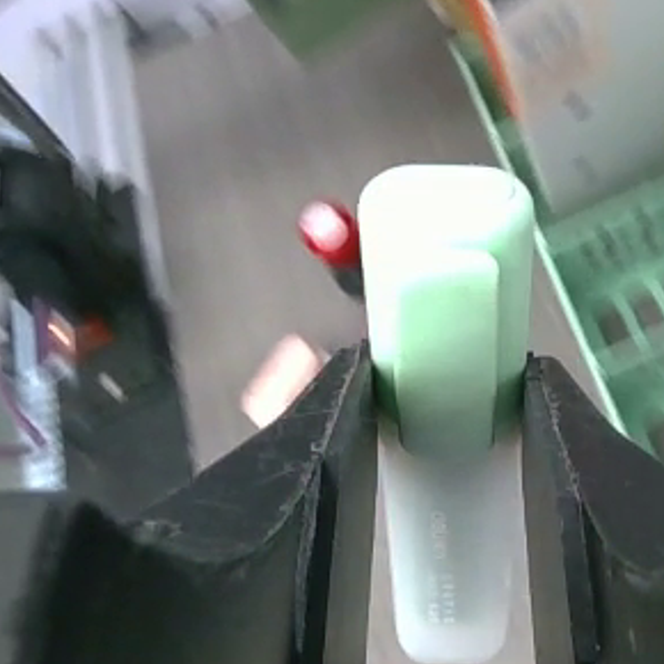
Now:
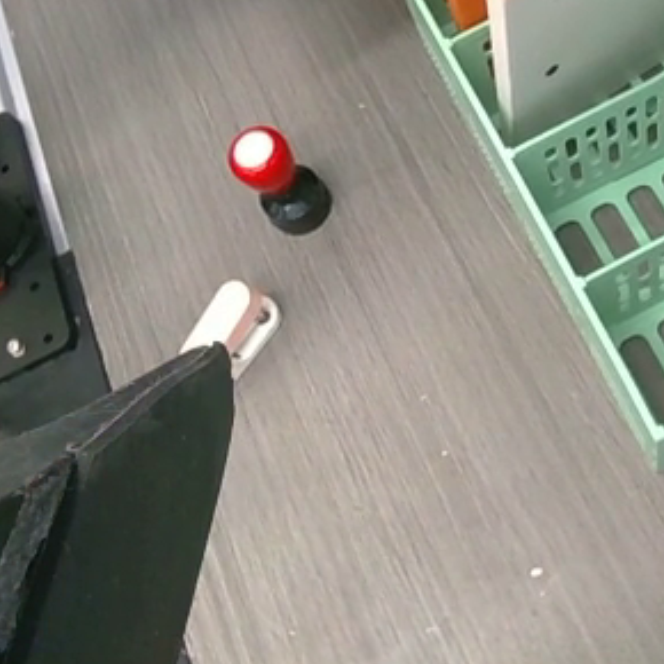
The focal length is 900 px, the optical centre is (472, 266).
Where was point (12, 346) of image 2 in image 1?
[116, 392]
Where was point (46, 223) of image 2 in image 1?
[149, 279]
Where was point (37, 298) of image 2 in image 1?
[137, 347]
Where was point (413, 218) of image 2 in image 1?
hidden
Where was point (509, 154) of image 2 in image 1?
[543, 240]
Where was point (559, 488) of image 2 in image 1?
hidden
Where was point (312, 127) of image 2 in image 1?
hidden
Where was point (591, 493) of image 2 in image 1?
hidden
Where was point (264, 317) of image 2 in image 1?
hidden
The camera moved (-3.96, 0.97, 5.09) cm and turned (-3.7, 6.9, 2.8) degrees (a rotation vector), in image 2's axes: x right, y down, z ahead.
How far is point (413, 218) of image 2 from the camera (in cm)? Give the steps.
Match in image 1: hidden, so can't triangulate
Estimated depth ≈ 55.6 cm
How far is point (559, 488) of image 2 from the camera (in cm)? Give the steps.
Match in image 1: hidden, so can't triangulate
Estimated depth ≈ 47.8 cm
